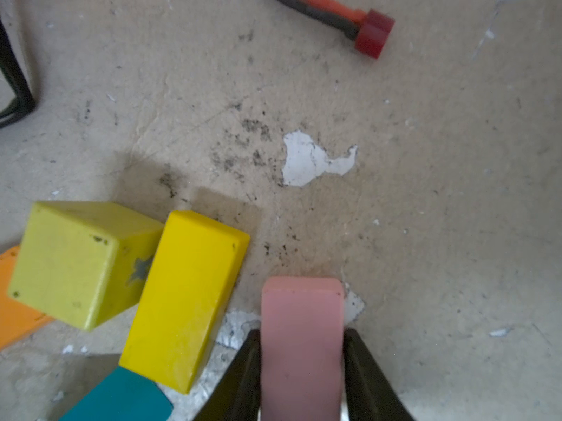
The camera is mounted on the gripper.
[INFO] pixel (x=557, y=211) depth value: 85 mm
[INFO] the pink block at (x=301, y=349) depth value: 83 mm
[INFO] pixel (x=555, y=283) depth: 86 mm
[INFO] est. distance pixel (x=505, y=100) to the pink block at (x=301, y=349): 119 mm
[INFO] distance between pixel (x=387, y=315) and pixel (x=557, y=211): 78 mm
[INFO] pixel (x=402, y=304) distance from pixel (x=492, y=14): 114 mm
